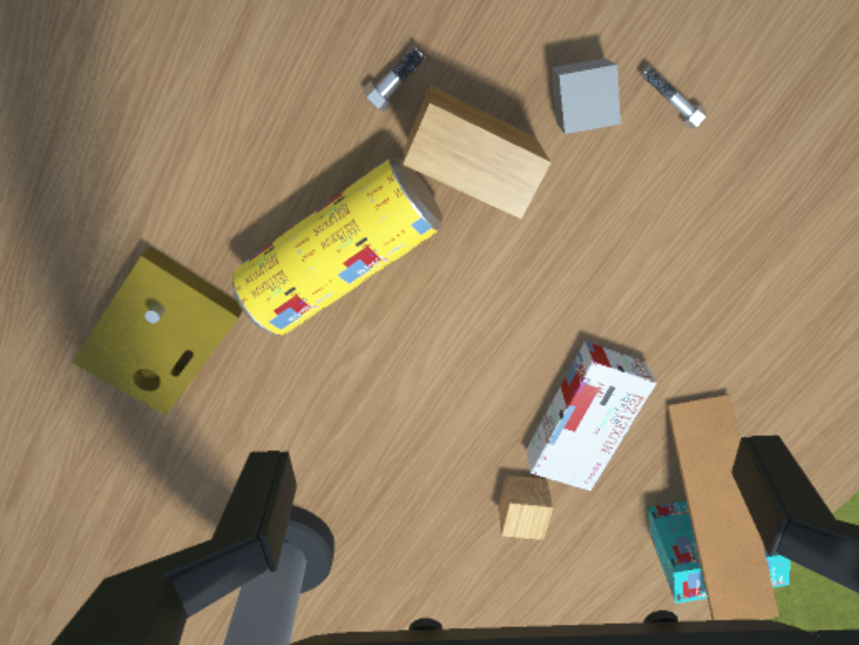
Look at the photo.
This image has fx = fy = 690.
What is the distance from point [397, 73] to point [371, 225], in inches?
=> 3.5 in.
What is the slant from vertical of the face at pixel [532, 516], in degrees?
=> 90 deg.
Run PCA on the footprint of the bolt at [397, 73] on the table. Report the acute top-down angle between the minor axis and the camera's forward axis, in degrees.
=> 45 deg.
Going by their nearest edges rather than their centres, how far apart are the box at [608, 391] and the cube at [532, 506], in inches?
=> 0.9 in.
